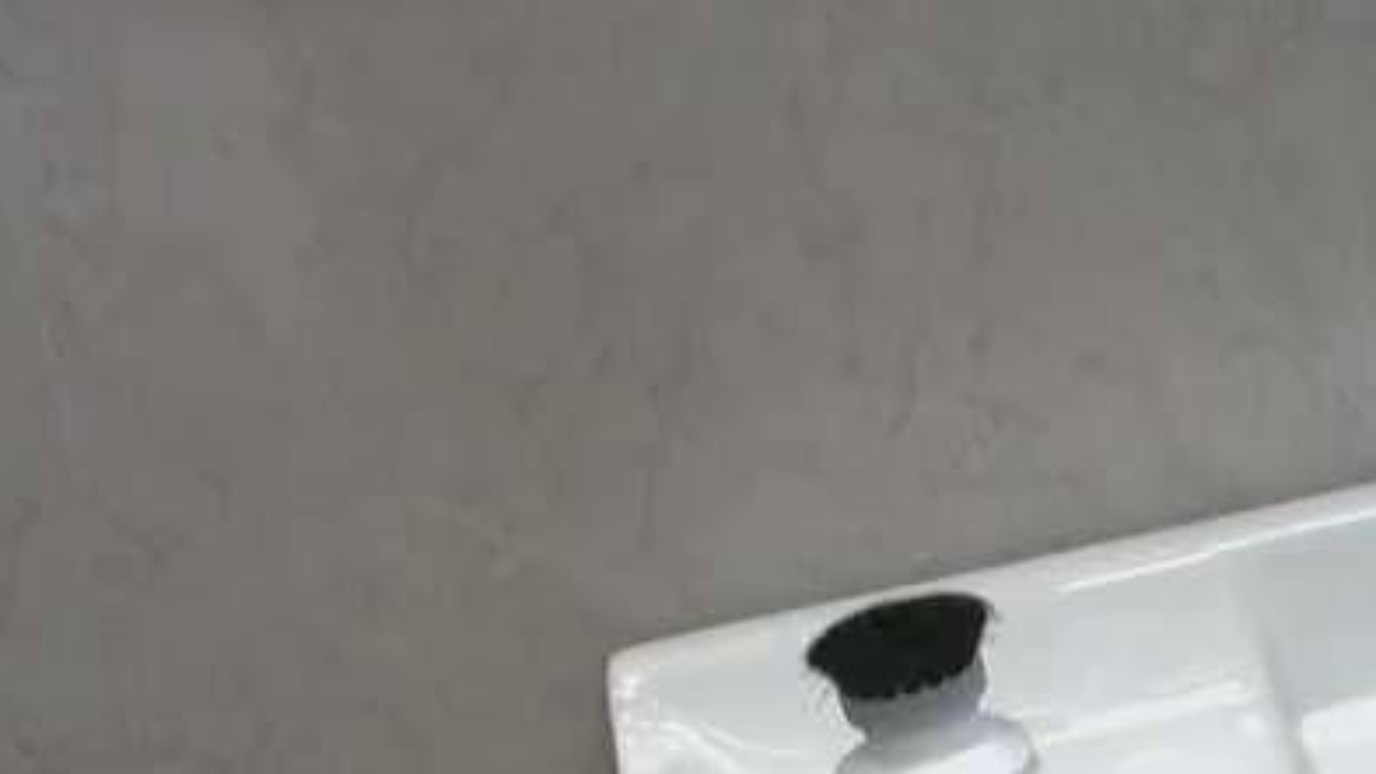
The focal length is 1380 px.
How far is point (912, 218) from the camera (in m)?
0.441
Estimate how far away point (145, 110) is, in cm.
42.4
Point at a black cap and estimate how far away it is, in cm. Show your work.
Location: (901, 646)
Edges: (815, 665), (983, 631)
Size in pixels = √((983 - 815)² + (665 - 631)²) = 171 px
Real size ≈ 3.2 cm
Depth = focal length · real size / size in pixels = 1380 · 3.2 / 171 = 25.8 cm
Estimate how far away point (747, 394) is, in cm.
45.7
